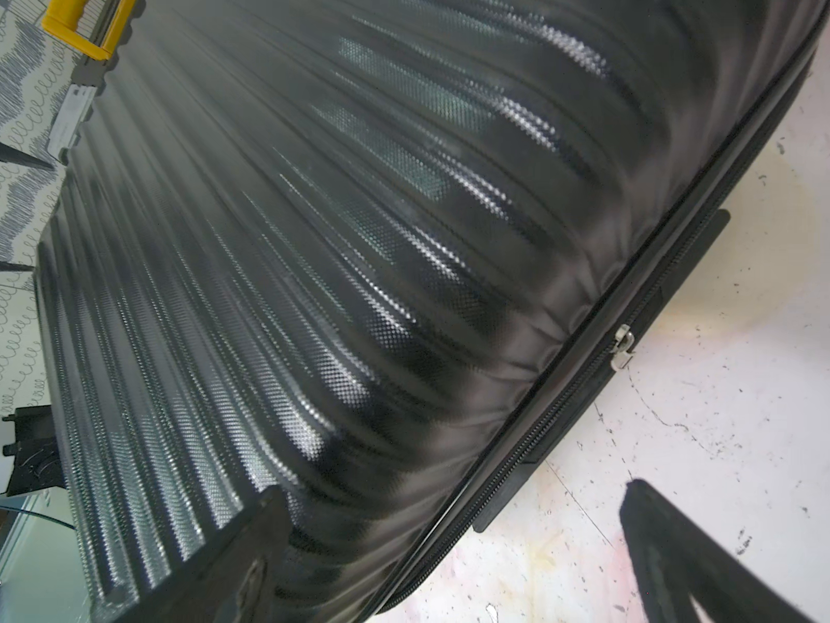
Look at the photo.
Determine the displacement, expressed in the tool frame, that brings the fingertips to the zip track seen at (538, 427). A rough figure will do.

right 0.04 m, down 0.03 m, forward 0.06 m

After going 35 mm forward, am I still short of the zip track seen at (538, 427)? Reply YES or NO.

YES

